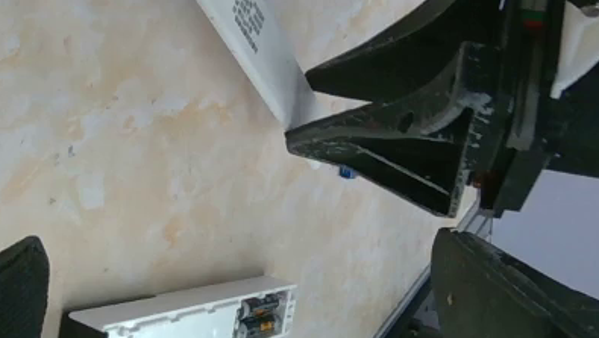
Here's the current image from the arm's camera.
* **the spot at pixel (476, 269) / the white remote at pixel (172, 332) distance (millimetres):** 170
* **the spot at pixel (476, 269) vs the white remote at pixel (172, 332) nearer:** spot at pixel (476, 269)
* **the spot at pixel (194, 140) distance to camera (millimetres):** 297
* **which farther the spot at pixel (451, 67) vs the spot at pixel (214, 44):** spot at pixel (214, 44)
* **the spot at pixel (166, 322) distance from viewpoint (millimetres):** 261
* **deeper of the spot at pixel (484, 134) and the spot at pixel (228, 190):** spot at pixel (228, 190)
